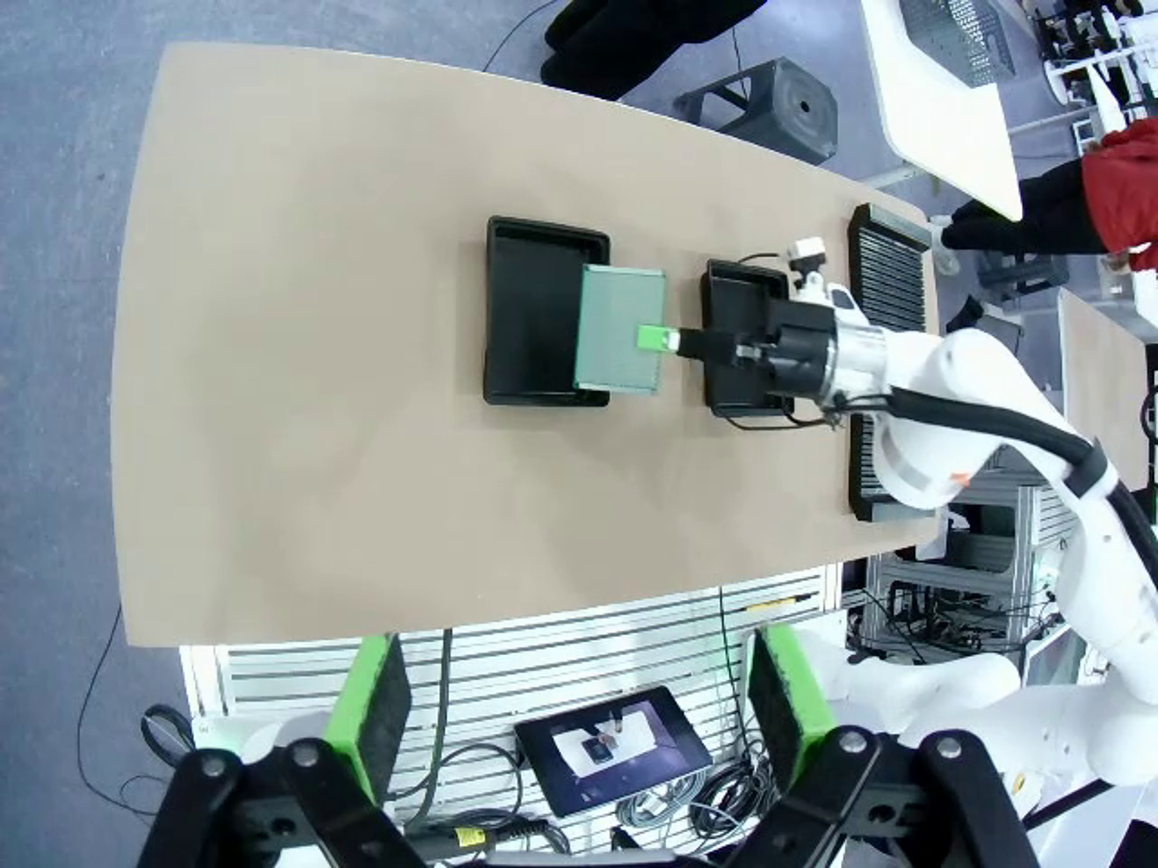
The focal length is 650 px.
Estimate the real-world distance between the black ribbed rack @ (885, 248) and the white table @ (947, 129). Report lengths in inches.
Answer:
18.9 inches
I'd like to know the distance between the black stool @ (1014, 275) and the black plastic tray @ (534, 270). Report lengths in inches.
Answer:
112.1 inches
